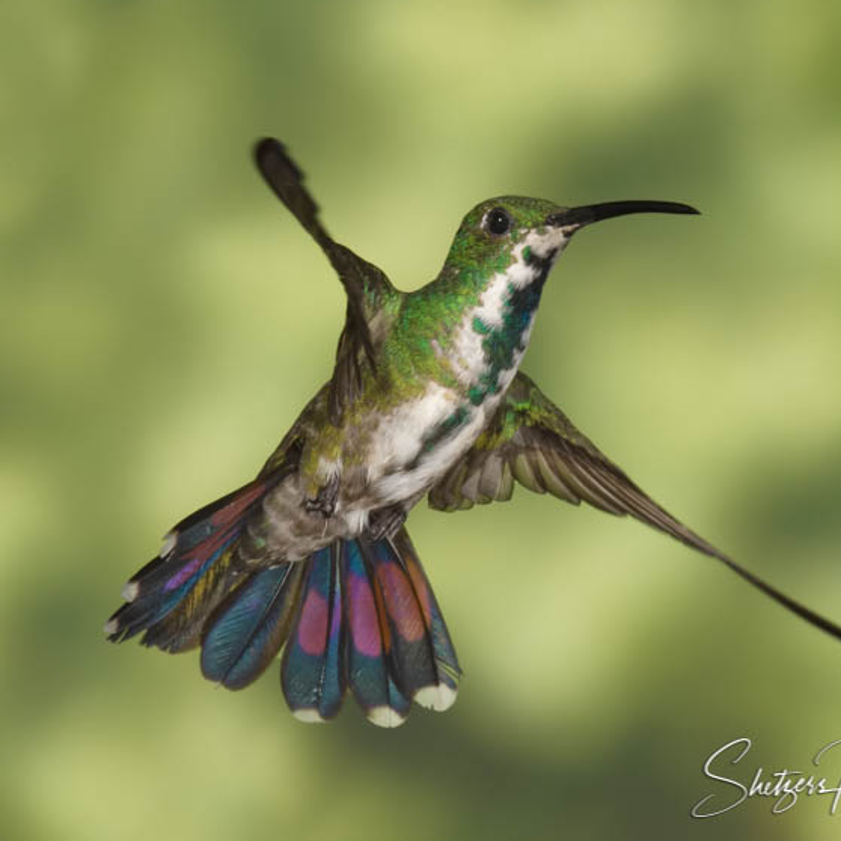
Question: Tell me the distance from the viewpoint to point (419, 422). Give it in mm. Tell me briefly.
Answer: 357 mm, roughly.

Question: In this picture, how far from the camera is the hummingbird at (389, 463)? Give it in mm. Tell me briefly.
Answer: Roughly 359 mm.

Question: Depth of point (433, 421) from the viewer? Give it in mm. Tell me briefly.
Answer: The camera is 356 mm from point (433, 421).

